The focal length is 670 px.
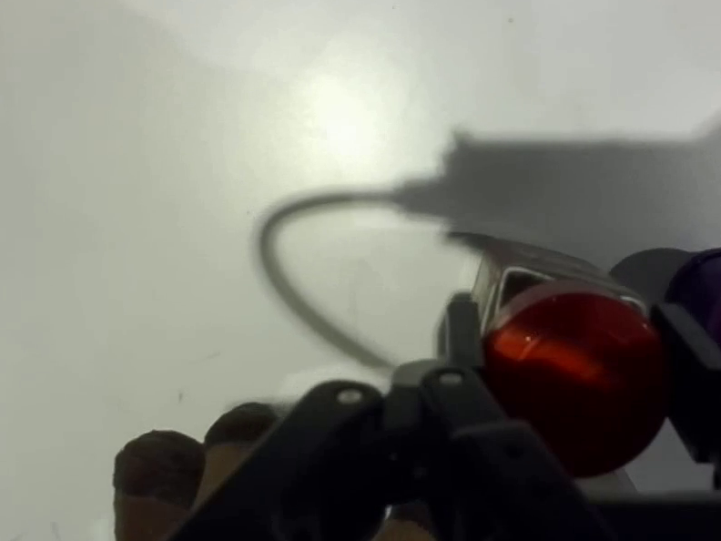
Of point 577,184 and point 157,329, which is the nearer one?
point 577,184

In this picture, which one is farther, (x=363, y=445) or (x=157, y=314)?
(x=157, y=314)

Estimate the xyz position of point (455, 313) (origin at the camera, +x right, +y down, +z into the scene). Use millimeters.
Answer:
(23, 10, 156)

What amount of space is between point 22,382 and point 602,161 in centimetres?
25.0

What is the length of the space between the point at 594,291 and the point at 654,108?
12.7cm

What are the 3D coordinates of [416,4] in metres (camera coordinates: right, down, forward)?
(0.021, -0.100, 0.249)

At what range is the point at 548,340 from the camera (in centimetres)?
14.8

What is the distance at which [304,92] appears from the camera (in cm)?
25.9

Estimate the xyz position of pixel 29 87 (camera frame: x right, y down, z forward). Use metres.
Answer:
(-0.125, -0.070, 0.272)

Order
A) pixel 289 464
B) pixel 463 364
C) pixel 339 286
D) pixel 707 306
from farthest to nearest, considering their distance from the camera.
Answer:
1. pixel 339 286
2. pixel 707 306
3. pixel 463 364
4. pixel 289 464

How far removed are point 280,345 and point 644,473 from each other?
0.524ft

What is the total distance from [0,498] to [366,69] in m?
0.234

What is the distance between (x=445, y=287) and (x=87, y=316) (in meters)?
0.144

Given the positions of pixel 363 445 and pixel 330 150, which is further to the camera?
pixel 330 150

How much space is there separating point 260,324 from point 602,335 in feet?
0.529

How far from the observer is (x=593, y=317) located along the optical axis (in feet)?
0.484

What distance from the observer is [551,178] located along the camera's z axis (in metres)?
0.253

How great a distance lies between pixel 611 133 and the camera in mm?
247

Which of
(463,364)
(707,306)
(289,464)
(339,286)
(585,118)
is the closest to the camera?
(289,464)

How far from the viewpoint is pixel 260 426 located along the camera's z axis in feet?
0.884

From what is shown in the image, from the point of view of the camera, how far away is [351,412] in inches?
4.50

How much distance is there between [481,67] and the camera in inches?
9.83

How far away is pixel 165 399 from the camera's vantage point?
287 mm
